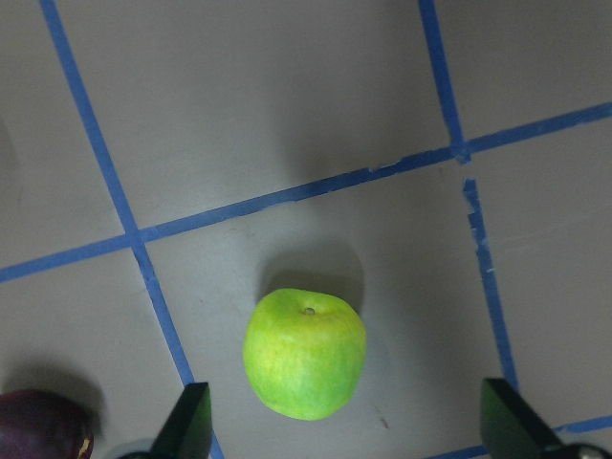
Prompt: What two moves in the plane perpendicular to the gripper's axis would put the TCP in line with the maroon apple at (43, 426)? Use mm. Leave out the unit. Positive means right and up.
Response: (-200, -96)

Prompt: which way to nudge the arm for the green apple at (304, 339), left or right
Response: left

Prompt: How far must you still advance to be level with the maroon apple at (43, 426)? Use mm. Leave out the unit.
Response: 138

